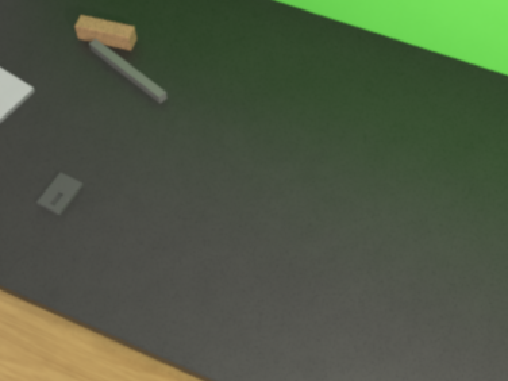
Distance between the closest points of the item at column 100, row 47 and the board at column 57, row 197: 191 mm
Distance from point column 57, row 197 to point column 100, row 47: 290 mm
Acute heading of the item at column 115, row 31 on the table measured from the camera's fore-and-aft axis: 74°
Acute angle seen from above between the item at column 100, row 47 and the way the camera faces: 48°
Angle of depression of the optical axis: 59°
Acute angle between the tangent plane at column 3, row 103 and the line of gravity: 89°
